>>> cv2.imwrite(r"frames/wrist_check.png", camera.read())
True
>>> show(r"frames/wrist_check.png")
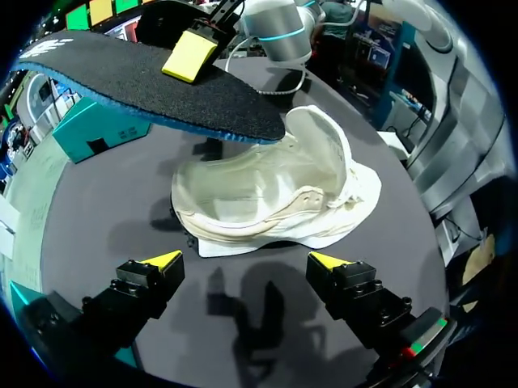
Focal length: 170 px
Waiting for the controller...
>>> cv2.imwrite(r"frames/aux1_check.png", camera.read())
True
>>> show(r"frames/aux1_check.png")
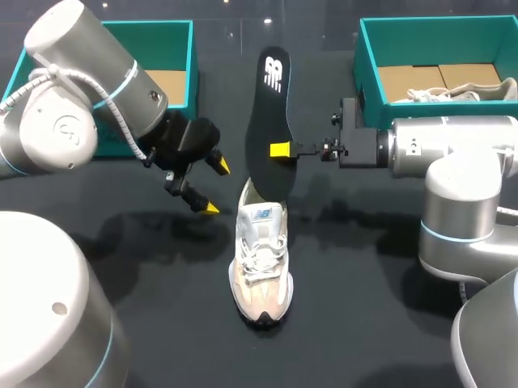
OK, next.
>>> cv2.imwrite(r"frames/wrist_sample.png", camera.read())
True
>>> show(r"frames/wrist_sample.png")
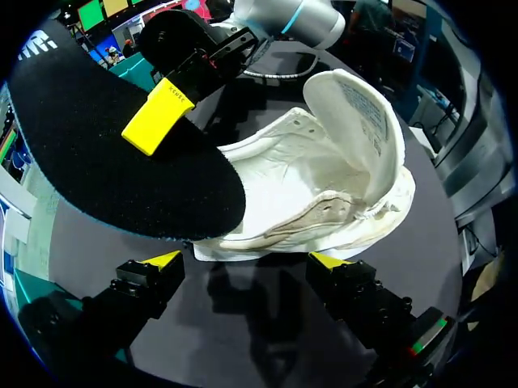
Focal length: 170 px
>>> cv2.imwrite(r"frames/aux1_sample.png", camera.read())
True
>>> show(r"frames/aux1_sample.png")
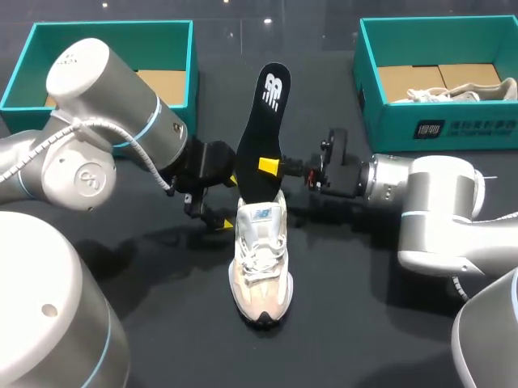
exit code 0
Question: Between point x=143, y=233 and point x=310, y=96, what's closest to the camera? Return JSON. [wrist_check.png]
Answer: {"value": "point x=143, y=233"}

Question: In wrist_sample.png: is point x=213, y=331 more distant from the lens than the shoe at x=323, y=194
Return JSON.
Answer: {"value": true}

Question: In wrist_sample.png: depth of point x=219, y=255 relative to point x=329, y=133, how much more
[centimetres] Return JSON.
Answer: {"value_cm": 5.4}

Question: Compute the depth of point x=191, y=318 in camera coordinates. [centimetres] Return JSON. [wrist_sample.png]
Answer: {"value_cm": 14.7}

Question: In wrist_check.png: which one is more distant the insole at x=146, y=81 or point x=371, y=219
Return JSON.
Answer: {"value": "point x=371, y=219"}

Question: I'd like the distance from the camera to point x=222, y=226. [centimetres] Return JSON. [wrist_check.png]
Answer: {"value_cm": 14.7}

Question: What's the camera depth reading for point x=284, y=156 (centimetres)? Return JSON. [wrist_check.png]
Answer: {"value_cm": 18.8}

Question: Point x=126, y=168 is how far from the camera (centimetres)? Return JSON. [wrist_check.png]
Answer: {"value_cm": 28.7}

